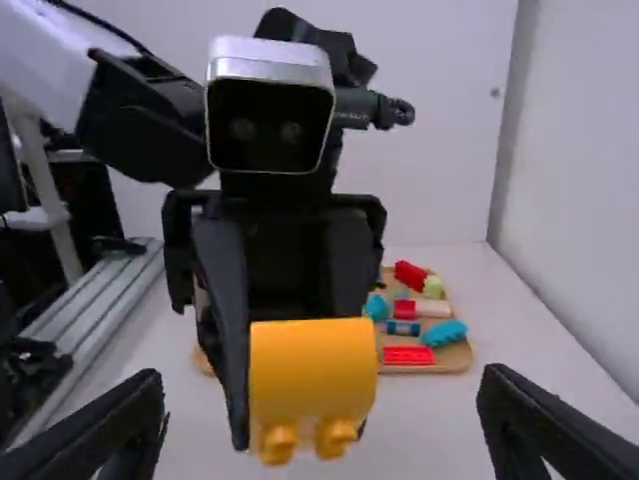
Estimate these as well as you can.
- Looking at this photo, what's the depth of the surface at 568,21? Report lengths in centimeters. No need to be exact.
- 59 centimeters.
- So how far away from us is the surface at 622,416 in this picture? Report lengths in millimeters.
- 436 millimeters.
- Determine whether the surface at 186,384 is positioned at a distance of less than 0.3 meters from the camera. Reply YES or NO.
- NO.
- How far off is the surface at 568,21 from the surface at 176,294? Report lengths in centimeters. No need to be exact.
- 70 centimeters.
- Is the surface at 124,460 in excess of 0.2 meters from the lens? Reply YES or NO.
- NO.
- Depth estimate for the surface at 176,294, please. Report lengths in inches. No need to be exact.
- 7 inches.
